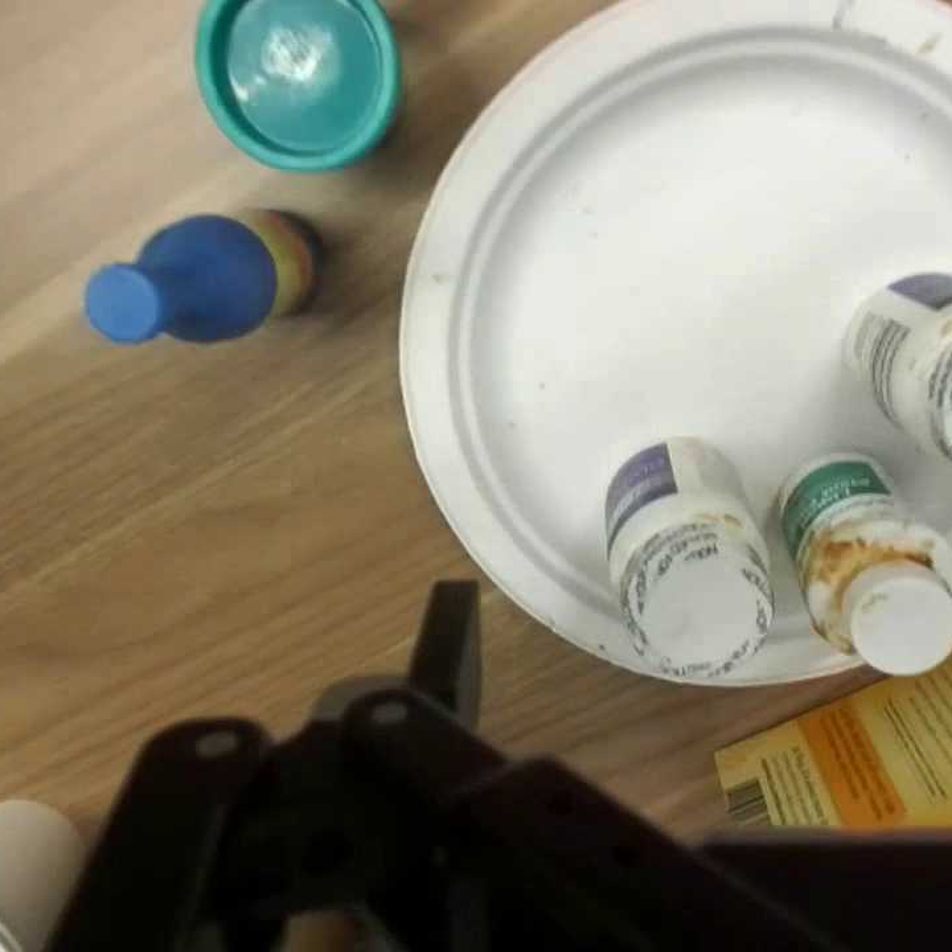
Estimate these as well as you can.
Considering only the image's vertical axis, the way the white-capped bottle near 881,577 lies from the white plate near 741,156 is down.
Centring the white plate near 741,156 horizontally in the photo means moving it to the left.
